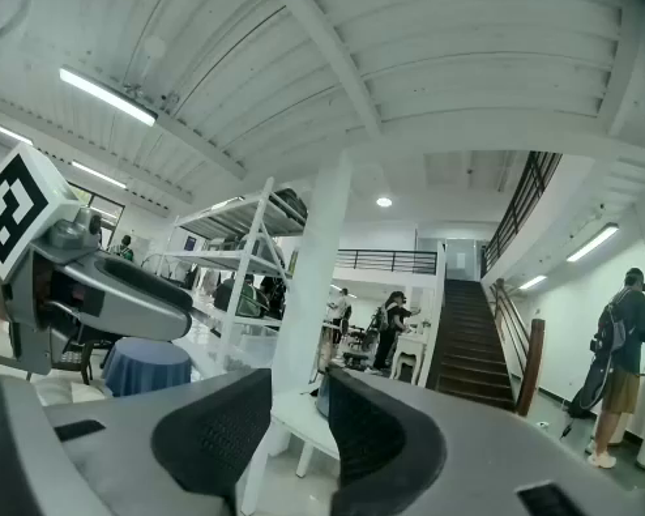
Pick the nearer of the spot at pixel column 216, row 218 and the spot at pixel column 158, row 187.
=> The spot at pixel column 216, row 218.
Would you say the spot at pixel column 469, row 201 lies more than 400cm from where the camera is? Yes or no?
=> Yes
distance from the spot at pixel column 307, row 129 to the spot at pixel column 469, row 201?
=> Somewhere around 693cm.
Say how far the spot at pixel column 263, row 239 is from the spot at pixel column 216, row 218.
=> Just about 74cm.
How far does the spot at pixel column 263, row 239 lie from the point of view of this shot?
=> Roughly 149cm.
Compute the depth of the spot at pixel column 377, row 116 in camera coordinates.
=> Around 155cm.
